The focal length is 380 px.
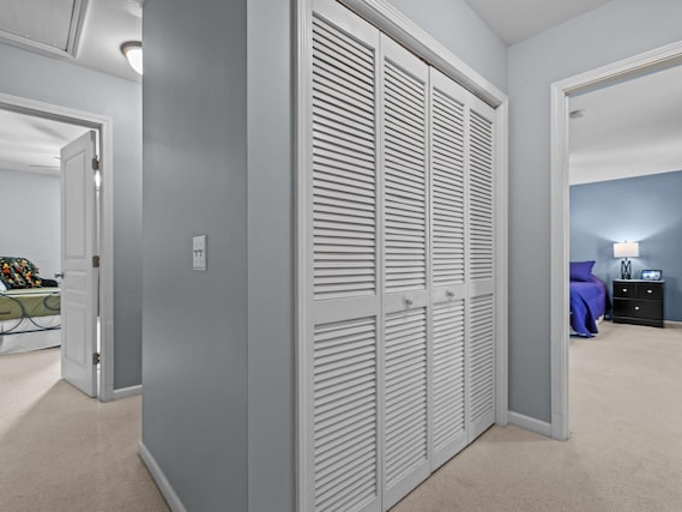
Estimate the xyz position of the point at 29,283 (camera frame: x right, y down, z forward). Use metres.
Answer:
(-4.50, 0.40, 5.39)

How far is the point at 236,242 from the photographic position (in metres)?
1.15

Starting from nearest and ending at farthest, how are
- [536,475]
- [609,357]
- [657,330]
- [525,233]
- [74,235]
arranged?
[536,475] < [525,233] < [74,235] < [609,357] < [657,330]

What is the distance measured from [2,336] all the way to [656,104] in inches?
278

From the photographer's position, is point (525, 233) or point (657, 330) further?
point (657, 330)

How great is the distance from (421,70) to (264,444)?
5.65 ft

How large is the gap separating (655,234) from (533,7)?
590cm

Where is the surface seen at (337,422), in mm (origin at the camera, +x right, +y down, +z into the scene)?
(-14, 605, 1369)

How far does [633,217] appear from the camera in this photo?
254 inches

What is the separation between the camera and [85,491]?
1722mm

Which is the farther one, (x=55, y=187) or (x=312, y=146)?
(x=55, y=187)

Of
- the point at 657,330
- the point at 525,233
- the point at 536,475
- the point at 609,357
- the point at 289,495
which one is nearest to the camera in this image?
the point at 289,495

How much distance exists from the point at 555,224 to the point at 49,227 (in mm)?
7530

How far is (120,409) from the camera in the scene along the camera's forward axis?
8.59 feet

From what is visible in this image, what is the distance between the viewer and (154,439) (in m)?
1.82

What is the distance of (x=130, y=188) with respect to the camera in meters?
2.93

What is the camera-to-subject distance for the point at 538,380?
2.31 metres

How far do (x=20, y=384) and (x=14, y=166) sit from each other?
435 cm

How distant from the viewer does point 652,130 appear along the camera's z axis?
13.8ft

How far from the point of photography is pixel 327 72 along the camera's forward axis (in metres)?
1.35

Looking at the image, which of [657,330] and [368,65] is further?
[657,330]

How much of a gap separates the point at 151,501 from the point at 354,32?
2.12 metres

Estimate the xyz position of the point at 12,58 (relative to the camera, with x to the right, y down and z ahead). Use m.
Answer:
(-2.11, -1.27, 2.39)
